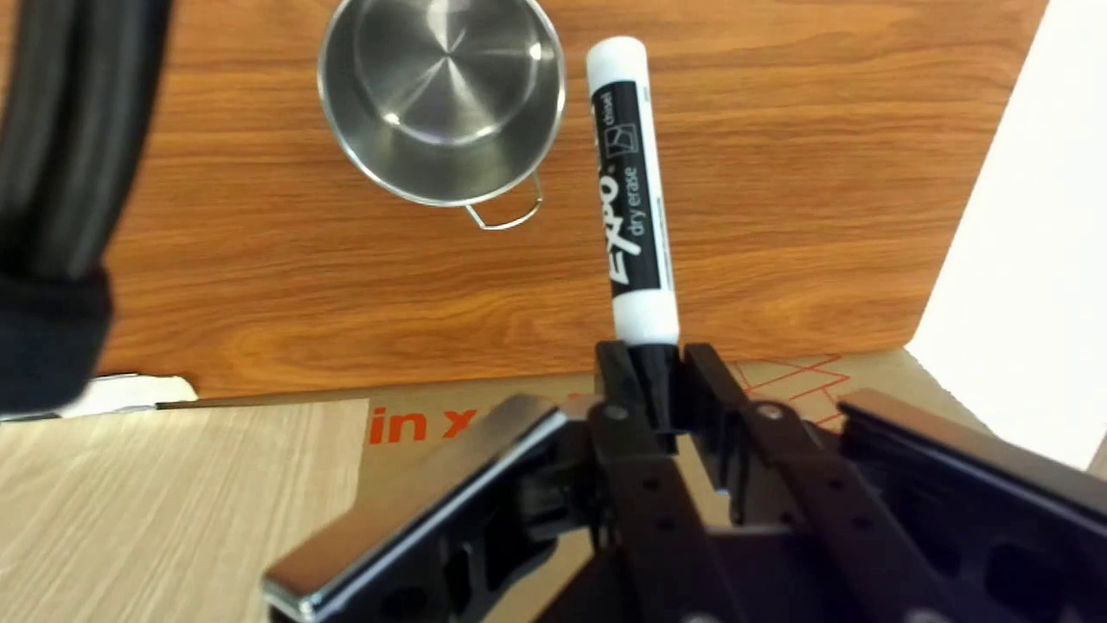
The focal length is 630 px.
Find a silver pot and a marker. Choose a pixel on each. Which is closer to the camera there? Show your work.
Silver pot: pixel (439, 67), depth ~ 31.2 cm
Marker: pixel (632, 204), depth ~ 17.4 cm
Compare the depths: 17.4 < 31.2
Closer: marker
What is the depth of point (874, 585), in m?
0.078
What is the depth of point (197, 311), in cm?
38.4
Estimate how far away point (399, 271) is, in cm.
38.6
